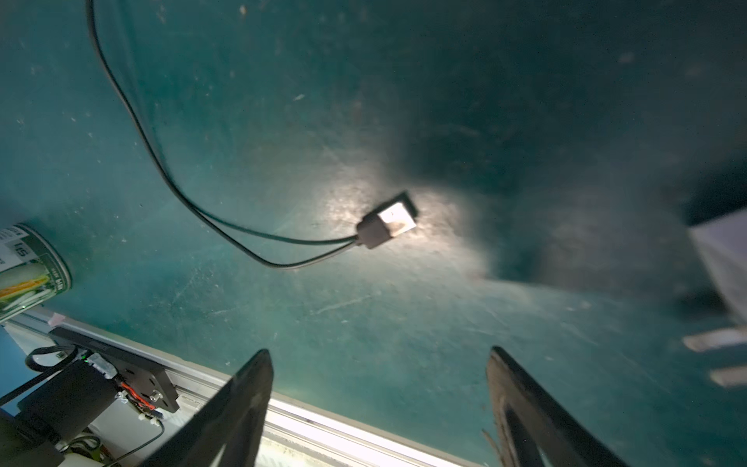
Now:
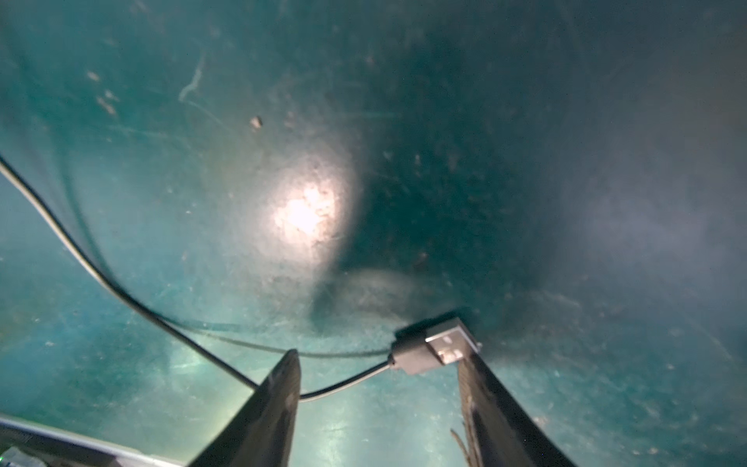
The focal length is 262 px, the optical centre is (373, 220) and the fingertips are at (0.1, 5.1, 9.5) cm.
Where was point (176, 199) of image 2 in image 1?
[200, 84]
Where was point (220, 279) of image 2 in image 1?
[229, 153]
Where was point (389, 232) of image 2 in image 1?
[332, 85]
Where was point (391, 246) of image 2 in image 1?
[336, 100]
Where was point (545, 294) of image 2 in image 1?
[450, 127]
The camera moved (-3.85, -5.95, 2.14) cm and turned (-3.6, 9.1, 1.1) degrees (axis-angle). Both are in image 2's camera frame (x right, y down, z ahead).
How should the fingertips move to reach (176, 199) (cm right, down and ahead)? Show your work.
Match in image 1: (200, 84)
Lens distortion: small, but non-square pixels can throw off triangulation
Estimated depth: about 8.6 cm
Right of the camera = (x - centre x) * depth / focal length = (176 - 373) * 8.6 / 262 = -6.5 cm
Down from the camera = (y - centre y) * depth / focal length = (199 - 220) * 8.6 / 262 = -0.7 cm
From the fingertips = (right, down, depth) - fingertips = (-6.5, -0.7, 8.6) - (0.1, 5.1, 9.5) = (-6.6, -5.8, -0.9) cm
Between the fingers? no
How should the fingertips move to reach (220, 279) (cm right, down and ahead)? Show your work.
Match in image 1: (229, 153)
Lens distortion: small
With the camera's turn undone = (229, 153) rotated by (3.6, -9.1, -1.1) degrees = (164, 130)
Disparity in y = 130 - 279 = -149 px
Pixels from centre = 130 - 220 = -90 px
Depth = (focal length * move down - pixels from centre * move ahead) / disparity = (262 * (-5.95) - (-90) * 2.14) / (-149) = (-1558.9 - (-192.6)) / (-149) = -1366.3 / (-149) = 9.2 cm
Right of the camera: about -5.4 cm
Down from the camera: about 1.9 cm
From the fingertips = (right, down, depth) - fingertips = (-5.4, 1.9, 9.2) - (0.1, 5.1, 9.5) = (-5.5, -3.2, -0.3) cm
Between the fingers? no
